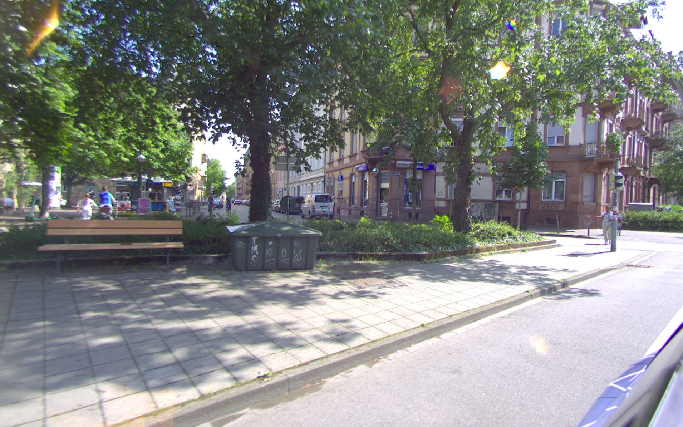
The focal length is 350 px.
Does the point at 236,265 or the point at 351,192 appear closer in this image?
the point at 236,265

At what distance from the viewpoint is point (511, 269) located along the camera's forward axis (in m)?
8.18

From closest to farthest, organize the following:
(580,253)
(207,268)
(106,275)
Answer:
(106,275) < (207,268) < (580,253)

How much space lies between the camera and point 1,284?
4999mm

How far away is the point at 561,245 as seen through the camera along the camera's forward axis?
13.7 meters

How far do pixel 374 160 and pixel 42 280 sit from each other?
2361 cm

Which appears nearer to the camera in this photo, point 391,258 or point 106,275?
point 106,275

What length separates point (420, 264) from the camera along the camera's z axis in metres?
8.00

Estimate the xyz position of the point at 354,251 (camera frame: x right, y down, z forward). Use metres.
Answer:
(0.31, 0.85, 8.30)

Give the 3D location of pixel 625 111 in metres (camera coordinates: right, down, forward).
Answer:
(22.31, -7.74, 28.14)

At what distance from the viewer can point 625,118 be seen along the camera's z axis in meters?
28.0

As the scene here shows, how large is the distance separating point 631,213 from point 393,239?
25057 millimetres

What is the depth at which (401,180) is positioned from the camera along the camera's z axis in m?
26.4

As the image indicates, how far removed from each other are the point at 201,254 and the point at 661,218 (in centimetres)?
3103

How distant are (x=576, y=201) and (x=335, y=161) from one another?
2134cm

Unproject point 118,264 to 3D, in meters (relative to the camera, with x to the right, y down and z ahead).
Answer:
(-4.02, 0.88, 6.35)

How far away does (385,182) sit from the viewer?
1074 inches

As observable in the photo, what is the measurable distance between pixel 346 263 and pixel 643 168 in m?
32.2

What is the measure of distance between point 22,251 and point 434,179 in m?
24.2

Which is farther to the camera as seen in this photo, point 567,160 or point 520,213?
point 567,160

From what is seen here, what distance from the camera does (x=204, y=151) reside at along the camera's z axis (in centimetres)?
7448

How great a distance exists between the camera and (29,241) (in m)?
6.15

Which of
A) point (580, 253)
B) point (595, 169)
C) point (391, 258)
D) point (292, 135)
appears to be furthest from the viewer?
point (595, 169)
